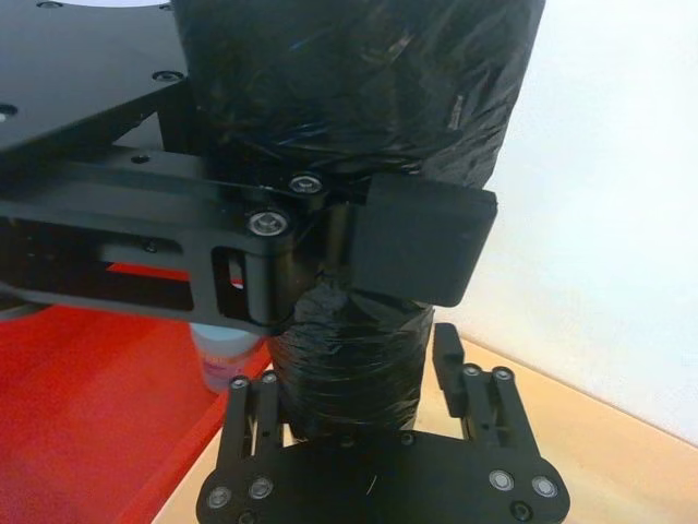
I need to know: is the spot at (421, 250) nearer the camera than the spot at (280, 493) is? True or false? True.
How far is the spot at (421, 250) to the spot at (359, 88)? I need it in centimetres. I get 2.7 cm.
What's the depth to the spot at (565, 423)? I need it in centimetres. The spot at (565, 423) sits about 29.8 cm away.
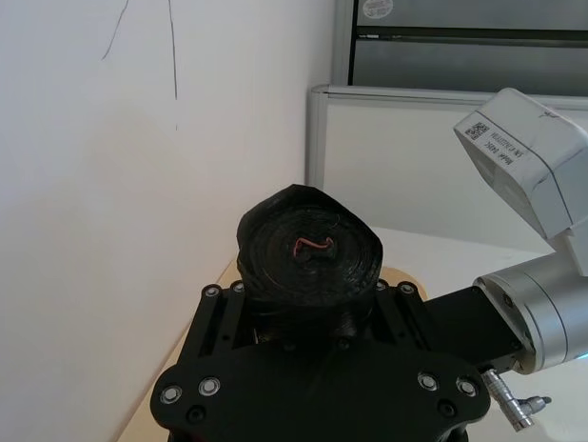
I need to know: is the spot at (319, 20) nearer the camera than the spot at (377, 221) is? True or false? True.
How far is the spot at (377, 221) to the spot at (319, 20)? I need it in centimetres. I get 40.3 cm.
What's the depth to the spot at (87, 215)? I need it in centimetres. The spot at (87, 215) sits about 23.8 cm away.
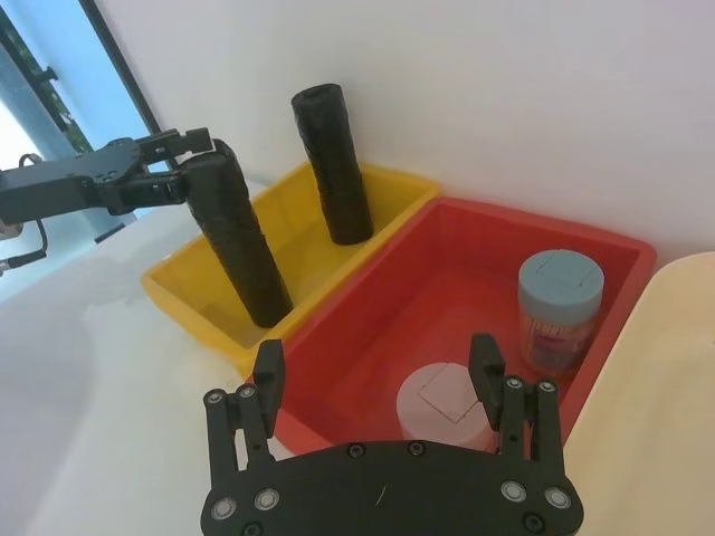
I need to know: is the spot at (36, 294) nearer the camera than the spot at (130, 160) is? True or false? False.
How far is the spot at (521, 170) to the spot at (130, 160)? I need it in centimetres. I get 29.1 cm.
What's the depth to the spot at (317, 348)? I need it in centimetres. The spot at (317, 348) sits about 31.4 cm away.
